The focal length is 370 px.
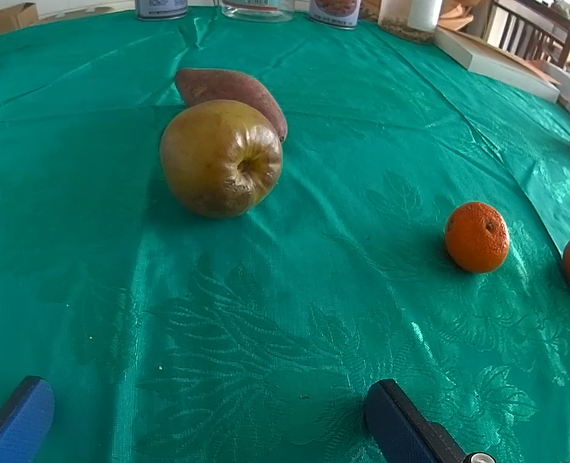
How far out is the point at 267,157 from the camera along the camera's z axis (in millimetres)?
139

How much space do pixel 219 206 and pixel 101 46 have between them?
0.892ft

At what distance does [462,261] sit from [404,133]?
11.4cm

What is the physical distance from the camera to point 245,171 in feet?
0.448

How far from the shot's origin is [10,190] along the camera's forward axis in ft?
0.489

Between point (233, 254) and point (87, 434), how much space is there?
85mm

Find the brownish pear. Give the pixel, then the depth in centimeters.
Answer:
(221, 158), 12.7 centimeters

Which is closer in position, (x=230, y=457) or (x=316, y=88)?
(x=230, y=457)

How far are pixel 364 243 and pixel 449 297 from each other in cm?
4.4

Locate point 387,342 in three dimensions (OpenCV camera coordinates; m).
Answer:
(0.038, 0.038, 0.128)

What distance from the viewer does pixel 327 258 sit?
0.489 feet

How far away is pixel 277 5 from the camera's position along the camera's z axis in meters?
0.372

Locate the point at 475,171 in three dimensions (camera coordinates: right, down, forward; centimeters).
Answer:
(12.9, -4.2, 22.4)

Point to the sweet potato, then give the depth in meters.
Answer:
(228, 87), 0.173 meters

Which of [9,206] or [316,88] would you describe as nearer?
[9,206]

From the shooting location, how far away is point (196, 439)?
9.3 centimetres

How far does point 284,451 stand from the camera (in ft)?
0.313

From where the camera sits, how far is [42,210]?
143 millimetres

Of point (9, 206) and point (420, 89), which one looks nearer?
point (9, 206)
